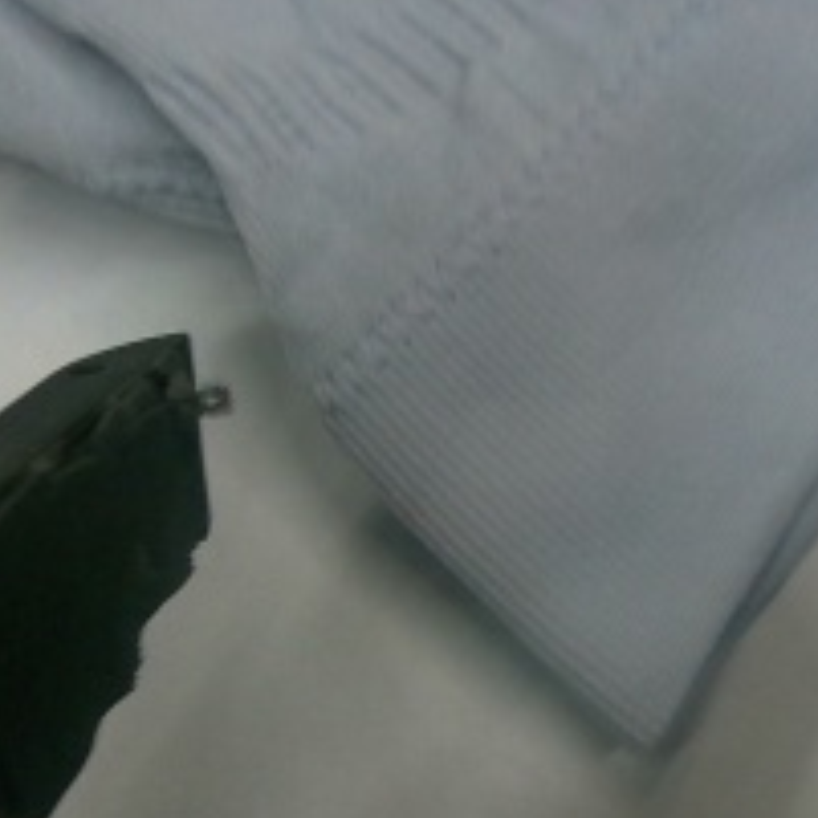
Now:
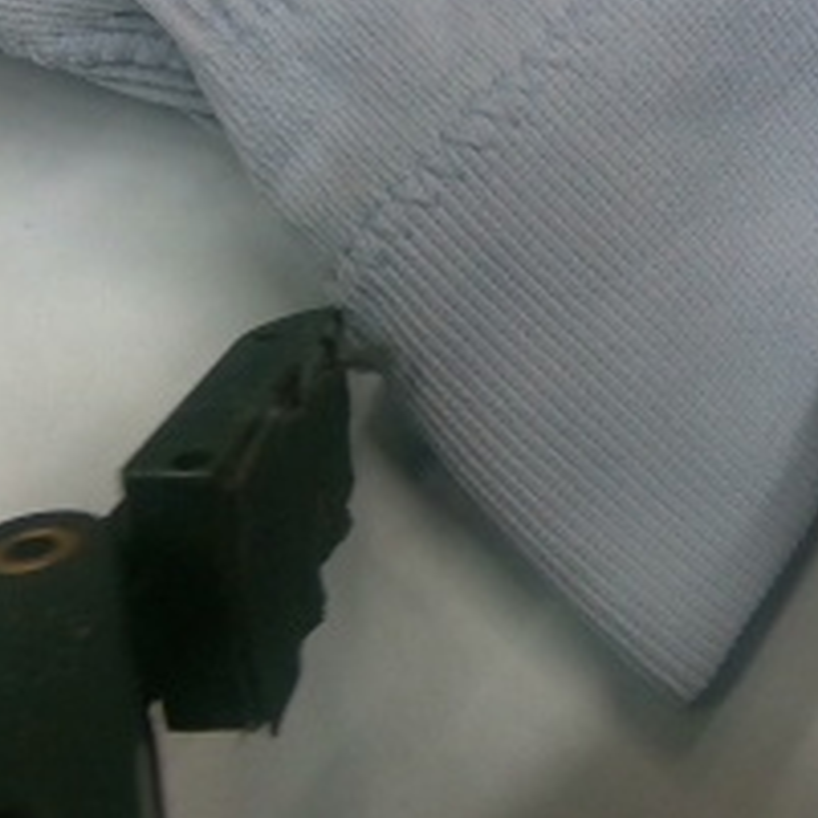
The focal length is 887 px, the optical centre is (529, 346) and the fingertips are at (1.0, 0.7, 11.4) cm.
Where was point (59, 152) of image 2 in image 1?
[96, 260]
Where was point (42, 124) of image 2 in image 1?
[87, 236]
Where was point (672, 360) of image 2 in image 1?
[630, 449]
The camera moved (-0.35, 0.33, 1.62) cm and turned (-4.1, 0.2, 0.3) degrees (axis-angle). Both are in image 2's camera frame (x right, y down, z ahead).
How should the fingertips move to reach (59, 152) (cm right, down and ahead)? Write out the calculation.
Same point in image 1: (96, 260)
Lens distortion: small
Corrected for the turn = (96, 260) rotated by (4.1, -0.2, -0.3) degrees = (87, 197)
Disparity in y = 197 - 152 = 45 px
Pixels from centre = 197 - 346 = -149 px
Depth = (focal length * move down - pixels from centre * move ahead) / disparity = (887 * 0.33 - (-149) * 1.62) / 45 = (292.71 - (-241.38)) / 45 = 534.09 / 45 = 11.9 cm
Right of the camera = (x - centre x) * depth / focal length = (59 - 529) * 11.9 / 887 = -6.3 cm
Down from the camera = (y - centre y) * depth / focal length = (152 - 346) * 11.9 / 887 = -2.6 cm
Offset = (right, down, depth) - fingertips = (-6.3, -2.6, 11.9) - (1.0, 0.7, 11.4) = (-7.3, -3.3, 0.5) cm
Is that point where the fingertips would close? no
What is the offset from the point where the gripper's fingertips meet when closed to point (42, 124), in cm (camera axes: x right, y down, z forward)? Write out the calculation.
Same point in image 1: (87, 236)
Lens distortion: small
Corrected for the turn = (87, 236) rotated by (4.1, -0.2, -0.3) degrees = (77, 173)
Disparity in y = 173 - 124 = 49 px
Pixels from centre = 173 - 346 = -173 px
Depth = (focal length * move down - pixels from centre * move ahead) / disparity = (887 * 0.33 - (-173) * 1.62) / 49 = (292.71 - (-280.26)) / 49 = 572.97 / 49 = 11.7 cm
Right of the camera = (x - centre x) * depth / focal length = (42 - 529) * 11.7 / 887 = -6.4 cm
Down from the camera = (y - centre y) * depth / focal length = (124 - 346) * 11.7 / 887 = -2.9 cm
Offset = (right, down, depth) - fingertips = (-6.4, -2.9, 11.7) - (1.0, 0.7, 11.4) = (-7.4, -3.6, 0.3) cm
Is that point where the fingertips would close? no
